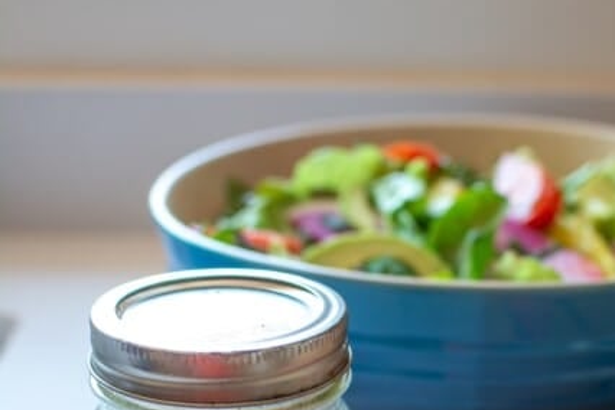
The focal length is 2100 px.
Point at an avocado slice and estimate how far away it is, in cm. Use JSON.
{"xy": [373, 250], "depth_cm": 82.9}
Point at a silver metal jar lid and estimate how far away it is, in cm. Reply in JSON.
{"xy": [220, 338], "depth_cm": 61.9}
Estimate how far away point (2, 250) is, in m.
1.047
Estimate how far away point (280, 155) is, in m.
0.960
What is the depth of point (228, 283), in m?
0.661
